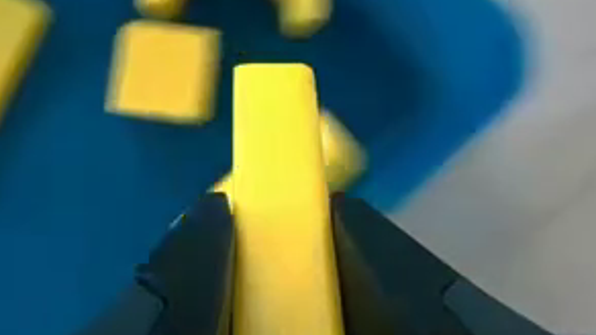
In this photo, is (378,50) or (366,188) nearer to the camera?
(366,188)

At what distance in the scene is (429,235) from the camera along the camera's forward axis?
25.7cm

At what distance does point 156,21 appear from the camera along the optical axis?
247mm

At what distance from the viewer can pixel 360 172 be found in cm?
23.9

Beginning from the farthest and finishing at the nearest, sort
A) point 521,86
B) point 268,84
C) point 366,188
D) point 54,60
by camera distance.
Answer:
point 54,60 > point 366,188 > point 521,86 > point 268,84

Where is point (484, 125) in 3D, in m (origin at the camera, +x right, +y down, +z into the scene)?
(0.051, -0.012, 0.192)

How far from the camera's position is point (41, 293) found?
0.25m

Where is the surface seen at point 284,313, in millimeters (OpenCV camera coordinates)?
(-2, 19, 89)

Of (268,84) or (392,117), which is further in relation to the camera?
(392,117)

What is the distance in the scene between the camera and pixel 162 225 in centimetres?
25.0

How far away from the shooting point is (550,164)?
259 millimetres

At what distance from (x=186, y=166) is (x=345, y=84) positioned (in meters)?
0.07

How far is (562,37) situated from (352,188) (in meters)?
0.10

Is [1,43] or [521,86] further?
[1,43]

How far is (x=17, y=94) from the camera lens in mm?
245

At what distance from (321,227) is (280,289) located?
1.0cm

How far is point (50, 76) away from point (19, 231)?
0.201 ft

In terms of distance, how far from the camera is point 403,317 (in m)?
0.07

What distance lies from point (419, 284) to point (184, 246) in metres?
0.03

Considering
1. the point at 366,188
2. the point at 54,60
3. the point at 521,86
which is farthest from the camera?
the point at 54,60

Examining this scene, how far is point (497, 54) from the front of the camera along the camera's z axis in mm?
202

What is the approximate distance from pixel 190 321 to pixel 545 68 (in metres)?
0.23

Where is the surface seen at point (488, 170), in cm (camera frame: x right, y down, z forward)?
(7.0, 0.1, 25.8)
